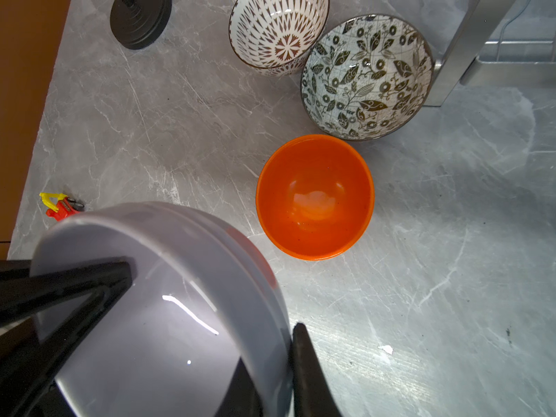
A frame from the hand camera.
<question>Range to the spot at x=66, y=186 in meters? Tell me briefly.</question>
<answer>0.398 meters.</answer>
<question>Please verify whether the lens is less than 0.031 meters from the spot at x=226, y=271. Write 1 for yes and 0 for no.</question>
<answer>0</answer>
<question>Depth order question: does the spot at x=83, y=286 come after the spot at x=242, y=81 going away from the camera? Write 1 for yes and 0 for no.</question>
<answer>0</answer>
